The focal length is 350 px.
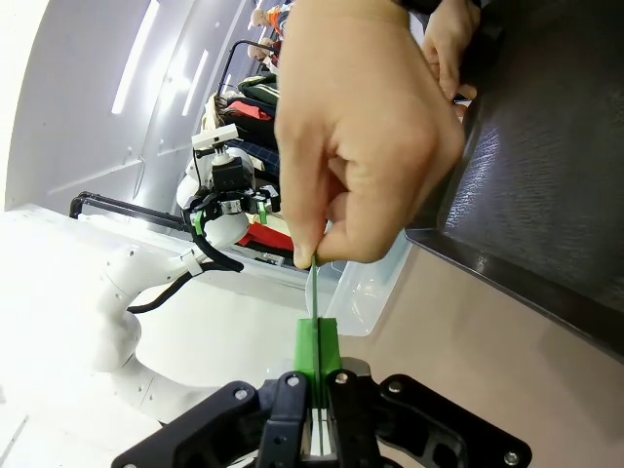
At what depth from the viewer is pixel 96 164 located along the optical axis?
2.652 meters

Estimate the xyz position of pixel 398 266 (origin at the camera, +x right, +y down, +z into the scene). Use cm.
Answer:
(14.2, 4.1, 56.8)

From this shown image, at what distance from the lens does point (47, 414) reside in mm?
1212

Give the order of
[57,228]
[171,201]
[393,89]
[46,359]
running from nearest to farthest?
[393,89] < [46,359] < [57,228] < [171,201]

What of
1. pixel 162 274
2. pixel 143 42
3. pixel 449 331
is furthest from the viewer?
pixel 143 42

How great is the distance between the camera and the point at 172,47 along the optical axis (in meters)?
3.303

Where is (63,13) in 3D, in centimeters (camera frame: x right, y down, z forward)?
(-144.4, -132.7, 134.6)

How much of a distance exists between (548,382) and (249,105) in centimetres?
162.2

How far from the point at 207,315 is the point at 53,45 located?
1848 mm

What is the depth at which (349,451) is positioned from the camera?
0.252ft

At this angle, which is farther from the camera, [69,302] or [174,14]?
[174,14]

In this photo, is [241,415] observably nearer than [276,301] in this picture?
Yes

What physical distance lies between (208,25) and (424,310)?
500.0 cm

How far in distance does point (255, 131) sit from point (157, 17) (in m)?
2.242

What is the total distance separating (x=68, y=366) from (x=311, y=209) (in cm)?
179.0

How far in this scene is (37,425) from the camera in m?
1.159

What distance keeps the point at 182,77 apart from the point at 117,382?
14.349ft

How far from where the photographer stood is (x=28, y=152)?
160.8cm

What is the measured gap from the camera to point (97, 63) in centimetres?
204.3

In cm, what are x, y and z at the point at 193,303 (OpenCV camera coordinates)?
(-63.0, 33.0, 177.6)

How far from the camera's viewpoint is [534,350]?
0.266m

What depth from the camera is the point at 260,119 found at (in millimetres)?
1567

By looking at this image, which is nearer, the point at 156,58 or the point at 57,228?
the point at 57,228
